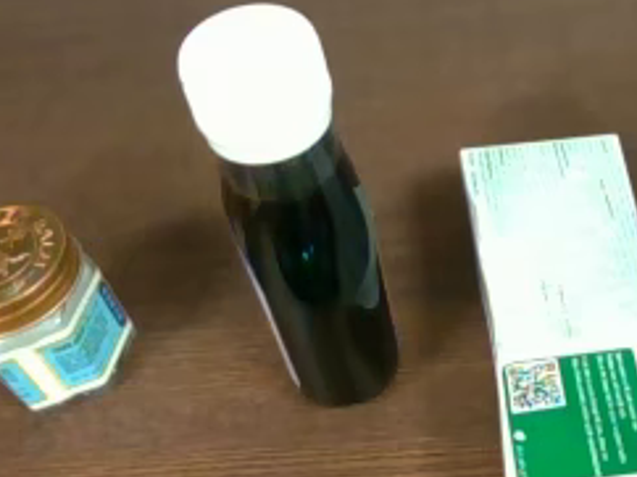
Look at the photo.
What's the range from the camera to the white-and-green carton at x=611, y=457 in inches? A rough figure will do. -> 8 inches
Do you know how wide the white cap at x=248, y=61 is in inches? A rough figure will do. -> 1 inch
For my depth test, please say which of the white cap at x=248, y=61 and the small jar at x=22, y=293 is the farther object. -> the small jar
